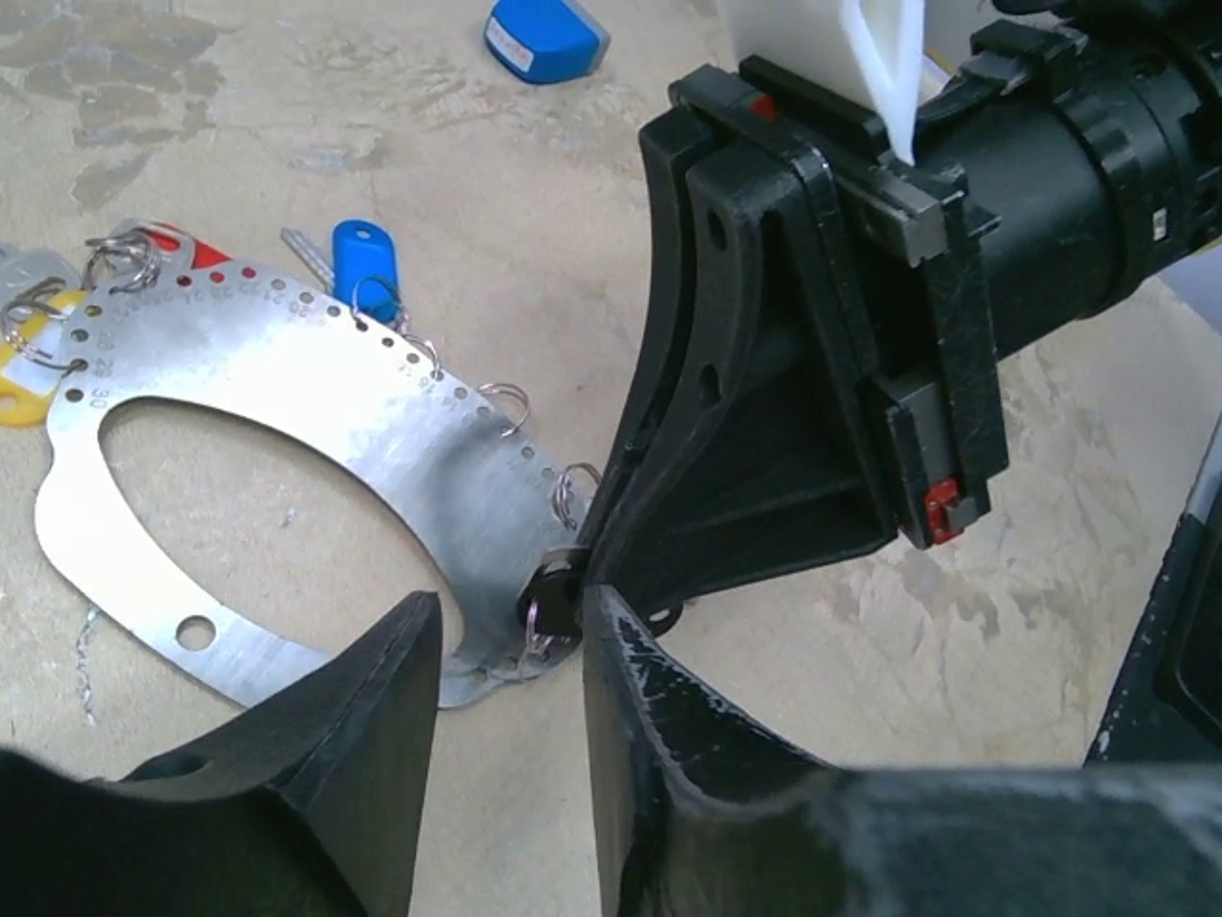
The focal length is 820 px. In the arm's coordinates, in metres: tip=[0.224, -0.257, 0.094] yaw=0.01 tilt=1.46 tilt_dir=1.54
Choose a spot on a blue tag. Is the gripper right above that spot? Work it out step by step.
Blue tag: pixel (361, 243)
Where the gripper would land: (412, 740)
Offset right in the picture ≈ -0.037 m
Offset up in the picture ≈ 0.164 m
Picture right, in the arm's axes = (cos(yaw), sin(yaw)) = (cos(0.01), sin(0.01)) = (1.000, 0.010)
Picture up, in the arm's axes = (-sin(yaw), cos(yaw)) = (-0.010, 1.000)
Move = offset right × picture right + offset up × picture up = -0.037 × (1.000, 0.010) + 0.164 × (-0.010, 1.000) = (-0.039, 0.164) m
Goal = tip + move = (0.224, -0.257) + (-0.039, 0.164) = (0.185, -0.093) m
Distance to move = √((-0.039)² + 0.164²) = 0.169 m
Lined up (within 0.02 m)? 0.169 ≥ 0.02, so no
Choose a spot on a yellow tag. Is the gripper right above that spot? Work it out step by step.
Yellow tag: pixel (12, 383)
Where the gripper would land: (412, 740)
Offset right in the picture ≈ -0.119 m
Offset up in the picture ≈ 0.080 m
Picture right, in the arm's axes = (cos(yaw), sin(yaw)) = (cos(0.01), sin(0.01)) = (1.000, 0.010)
Picture up, in the arm's axes = (-sin(yaw), cos(yaw)) = (-0.010, 1.000)
Move = offset right × picture right + offset up × picture up = -0.119 × (1.000, 0.010) + 0.080 × (-0.010, 1.000) = (-0.120, 0.079) m
Goal = tip + move = (0.224, -0.257) + (-0.120, 0.079) = (0.104, -0.178) m
Distance to move = √((-0.120)² + 0.079²) = 0.144 m
Lined up (within 0.02 m)? 0.144 ≥ 0.02, so no
